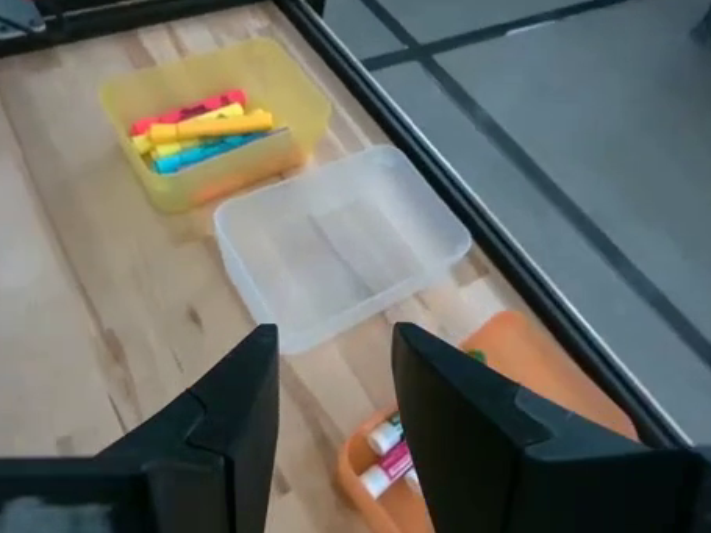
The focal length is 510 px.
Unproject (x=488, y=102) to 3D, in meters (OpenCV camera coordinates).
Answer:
(0.514, -0.642, 2.061)

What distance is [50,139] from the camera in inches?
18.25

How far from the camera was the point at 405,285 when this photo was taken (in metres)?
0.415

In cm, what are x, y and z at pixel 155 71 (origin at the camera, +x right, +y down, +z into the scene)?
(-19.2, -18.8, 47.0)

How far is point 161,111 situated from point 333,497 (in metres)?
0.389

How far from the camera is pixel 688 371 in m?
1.598

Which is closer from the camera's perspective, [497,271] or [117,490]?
[117,490]

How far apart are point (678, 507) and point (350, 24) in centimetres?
235.0

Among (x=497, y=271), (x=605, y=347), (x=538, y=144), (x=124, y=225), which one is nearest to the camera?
(x=124, y=225)

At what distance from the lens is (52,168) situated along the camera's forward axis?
44.8 cm

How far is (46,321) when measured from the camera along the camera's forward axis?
37.6cm

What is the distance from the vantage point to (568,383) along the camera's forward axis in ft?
1.351

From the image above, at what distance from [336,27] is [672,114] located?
1.447 meters

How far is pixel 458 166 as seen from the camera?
1835 millimetres

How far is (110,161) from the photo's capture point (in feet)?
1.533

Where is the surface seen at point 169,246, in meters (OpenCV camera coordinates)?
(-0.164, -0.018, 0.436)

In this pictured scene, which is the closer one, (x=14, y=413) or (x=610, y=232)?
(x=14, y=413)

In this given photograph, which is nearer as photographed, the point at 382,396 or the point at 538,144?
the point at 382,396

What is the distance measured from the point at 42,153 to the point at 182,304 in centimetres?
21.0

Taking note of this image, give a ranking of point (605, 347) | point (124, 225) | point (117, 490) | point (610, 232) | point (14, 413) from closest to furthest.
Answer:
point (117, 490) → point (14, 413) → point (124, 225) → point (605, 347) → point (610, 232)

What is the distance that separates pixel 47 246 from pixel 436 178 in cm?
37.0

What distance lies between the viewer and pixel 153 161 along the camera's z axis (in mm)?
470

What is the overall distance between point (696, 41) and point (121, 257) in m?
3.076
